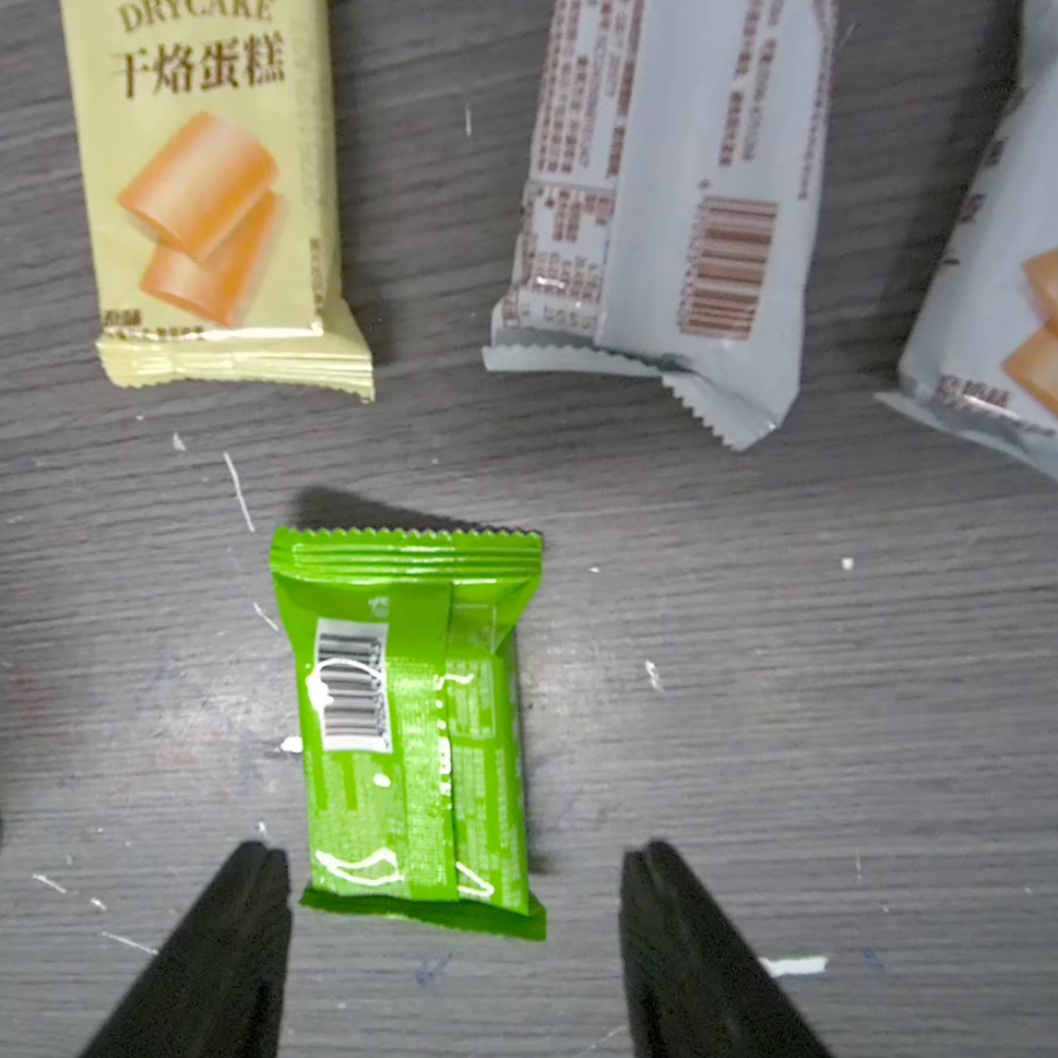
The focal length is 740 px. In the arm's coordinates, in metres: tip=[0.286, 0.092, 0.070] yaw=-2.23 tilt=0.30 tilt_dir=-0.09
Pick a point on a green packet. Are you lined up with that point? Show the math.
Green packet: at (400, 604)
Where the gripper would land: (530, 652)
Error right in the picture ≈ -0.026 m
Error up in the picture ≈ 0.012 m
Picture right, in the arm's axes = (cos(yaw), sin(yaw)) = (cos(-2.23), sin(-2.23)) = (-0.612, -0.790)
Picture up, in the arm's axes = (-sin(yaw), cos(yaw)) = (0.790, -0.612)
Move = error right × picture right + error up × picture up = -0.026 × (-0.612, -0.790) + 0.012 × (0.790, -0.612) = (0.025, 0.013) m
New position = tip + move = (0.286, 0.092) + (0.025, 0.013) = (0.311, 0.105) m
Distance to move = √(0.025² + 0.013²) = 0.028 m
Lined up (within 0.02 m)? 0.028 ≥ 0.02, so no
